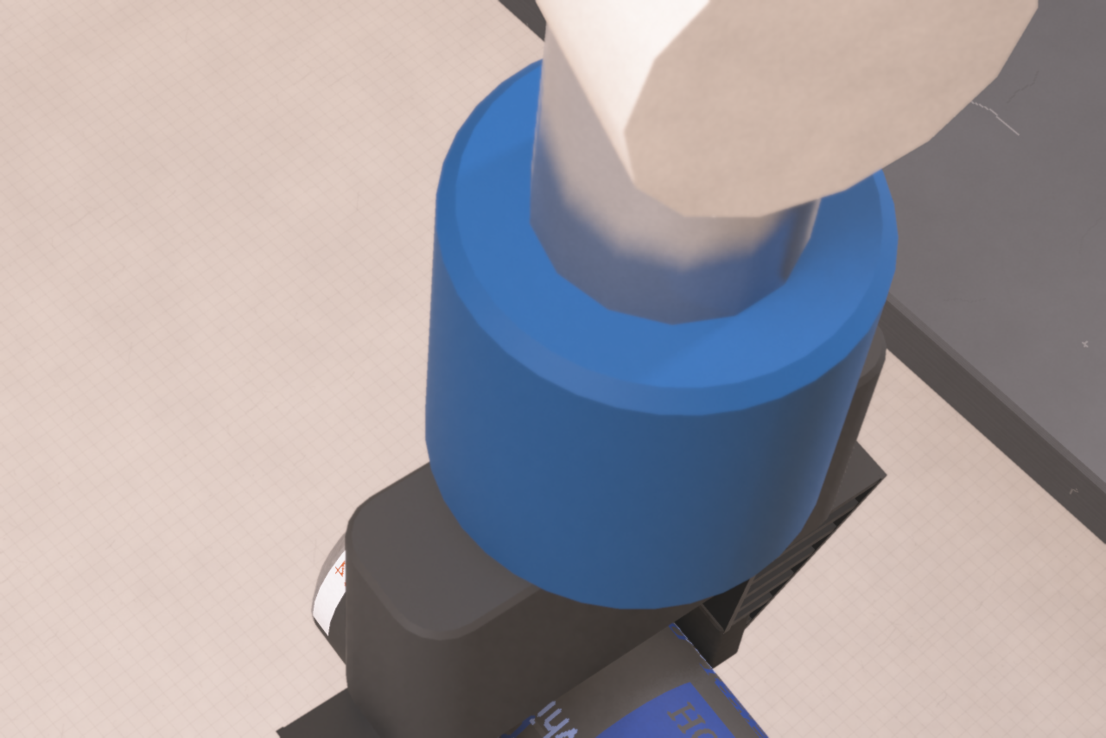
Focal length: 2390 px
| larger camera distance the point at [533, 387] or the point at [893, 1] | point at [533, 387] |
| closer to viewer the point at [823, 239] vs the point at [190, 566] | point at [823, 239] |
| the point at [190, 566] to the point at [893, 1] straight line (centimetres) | 151.6 |
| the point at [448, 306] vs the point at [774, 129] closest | point at [774, 129] |
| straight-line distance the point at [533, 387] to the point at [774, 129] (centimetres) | 7.3 |
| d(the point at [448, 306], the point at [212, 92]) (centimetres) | 166.5 |
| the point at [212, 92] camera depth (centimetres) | 200.3 |
